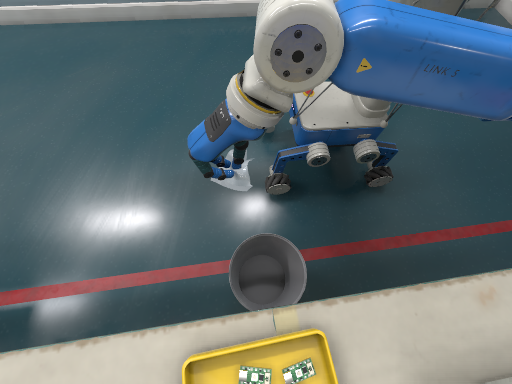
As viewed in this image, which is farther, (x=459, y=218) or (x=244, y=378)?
(x=459, y=218)

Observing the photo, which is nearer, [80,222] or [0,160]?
[80,222]

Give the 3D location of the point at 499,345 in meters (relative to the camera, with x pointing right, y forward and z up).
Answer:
(0.244, 0.233, -0.154)

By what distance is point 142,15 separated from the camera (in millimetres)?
1609

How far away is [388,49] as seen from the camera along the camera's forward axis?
17.5cm

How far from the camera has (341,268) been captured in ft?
3.236

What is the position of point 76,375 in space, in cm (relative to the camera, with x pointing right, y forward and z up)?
(-16.1, 20.8, -16.4)

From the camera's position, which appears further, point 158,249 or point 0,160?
point 0,160

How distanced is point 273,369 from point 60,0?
2266 millimetres

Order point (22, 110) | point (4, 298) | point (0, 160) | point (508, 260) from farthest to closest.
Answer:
1. point (22, 110)
2. point (0, 160)
3. point (508, 260)
4. point (4, 298)

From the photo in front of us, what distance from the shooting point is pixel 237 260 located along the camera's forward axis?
31.89 inches

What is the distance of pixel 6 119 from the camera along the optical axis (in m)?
1.229

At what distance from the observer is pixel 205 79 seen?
1419 millimetres

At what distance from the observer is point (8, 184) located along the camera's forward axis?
1.077 metres

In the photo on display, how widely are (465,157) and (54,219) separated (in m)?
2.061

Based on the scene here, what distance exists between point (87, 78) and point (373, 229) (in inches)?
70.31

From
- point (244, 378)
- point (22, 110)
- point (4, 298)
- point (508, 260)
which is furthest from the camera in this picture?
point (22, 110)

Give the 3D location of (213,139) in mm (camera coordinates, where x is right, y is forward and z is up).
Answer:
(-50, 272, 62)

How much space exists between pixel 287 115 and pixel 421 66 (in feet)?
3.918

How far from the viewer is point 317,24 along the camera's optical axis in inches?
6.29

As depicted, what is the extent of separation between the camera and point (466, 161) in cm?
125.0

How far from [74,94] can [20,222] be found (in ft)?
2.484

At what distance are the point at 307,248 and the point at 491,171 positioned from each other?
1105 millimetres
